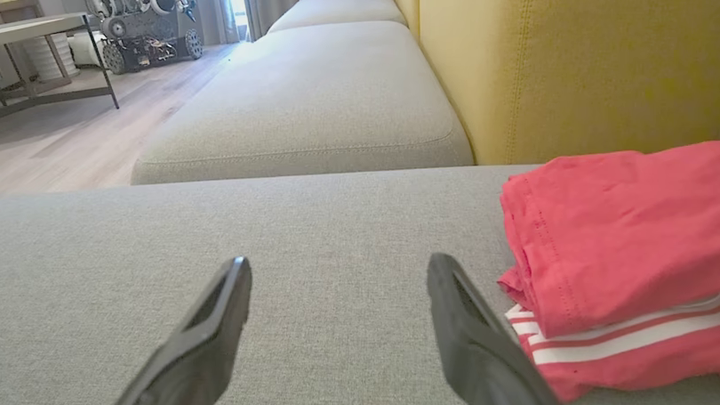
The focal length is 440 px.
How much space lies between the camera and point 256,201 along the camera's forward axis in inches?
17.30

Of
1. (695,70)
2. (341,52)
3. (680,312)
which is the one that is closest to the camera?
(680,312)

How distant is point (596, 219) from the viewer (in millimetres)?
259

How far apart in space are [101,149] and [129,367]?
1.767 m

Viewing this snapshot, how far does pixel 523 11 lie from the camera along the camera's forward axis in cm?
55.1

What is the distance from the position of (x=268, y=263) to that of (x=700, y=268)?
263mm

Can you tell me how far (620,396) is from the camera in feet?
0.741

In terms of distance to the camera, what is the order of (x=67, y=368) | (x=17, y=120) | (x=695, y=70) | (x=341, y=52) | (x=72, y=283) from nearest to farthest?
1. (x=67, y=368)
2. (x=72, y=283)
3. (x=695, y=70)
4. (x=341, y=52)
5. (x=17, y=120)

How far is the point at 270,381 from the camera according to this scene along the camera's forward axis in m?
0.244

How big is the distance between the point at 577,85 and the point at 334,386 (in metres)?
0.501

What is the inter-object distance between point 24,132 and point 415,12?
1.919 m

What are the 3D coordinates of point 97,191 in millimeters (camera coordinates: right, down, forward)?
(-320, -14, 515)

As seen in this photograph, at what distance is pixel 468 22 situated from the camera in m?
0.741

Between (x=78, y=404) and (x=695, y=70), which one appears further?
(x=695, y=70)

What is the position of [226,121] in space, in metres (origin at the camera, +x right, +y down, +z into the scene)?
(-0.228, -0.137, 0.742)

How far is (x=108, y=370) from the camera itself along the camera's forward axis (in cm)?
25.8

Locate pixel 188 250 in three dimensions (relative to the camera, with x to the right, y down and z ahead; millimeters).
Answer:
(-145, 41, 362)

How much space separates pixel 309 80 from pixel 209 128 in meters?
0.255

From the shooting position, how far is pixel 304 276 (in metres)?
0.319

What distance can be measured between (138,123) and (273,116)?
5.116ft

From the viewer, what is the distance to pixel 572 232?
0.261m

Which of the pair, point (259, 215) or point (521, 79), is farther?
point (521, 79)

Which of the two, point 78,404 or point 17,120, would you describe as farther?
point 17,120
